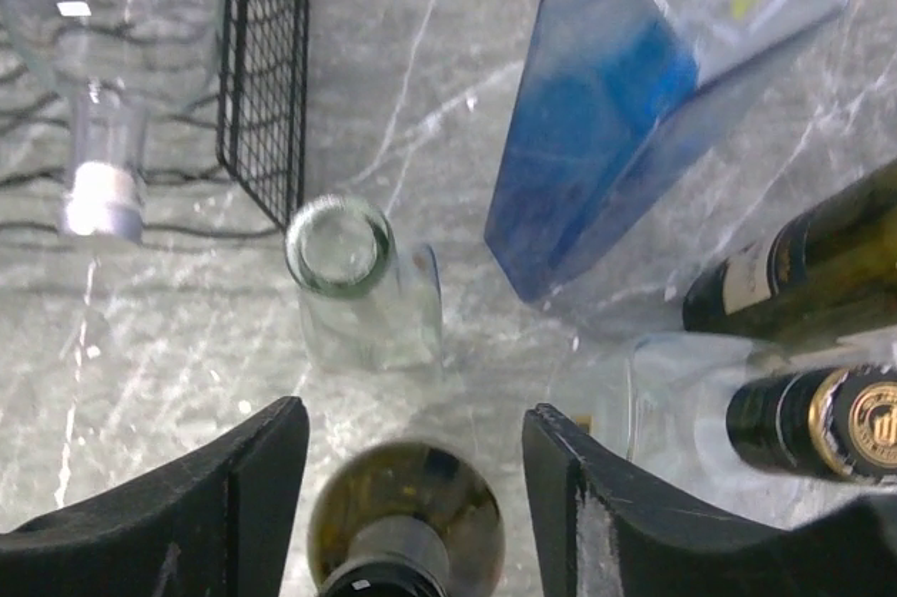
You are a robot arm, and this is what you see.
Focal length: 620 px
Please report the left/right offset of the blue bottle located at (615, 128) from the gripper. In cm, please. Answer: 6.1 cm to the right
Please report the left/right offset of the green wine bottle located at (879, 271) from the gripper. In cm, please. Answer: 18.1 cm to the right
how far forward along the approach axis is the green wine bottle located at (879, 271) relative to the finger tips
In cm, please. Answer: approximately 9.7 cm
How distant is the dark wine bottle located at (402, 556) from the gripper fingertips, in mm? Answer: approximately 32 mm
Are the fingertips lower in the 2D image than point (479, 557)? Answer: no
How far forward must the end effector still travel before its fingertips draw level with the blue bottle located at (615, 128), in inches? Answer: approximately 3.8 in
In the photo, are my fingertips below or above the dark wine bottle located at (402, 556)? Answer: above
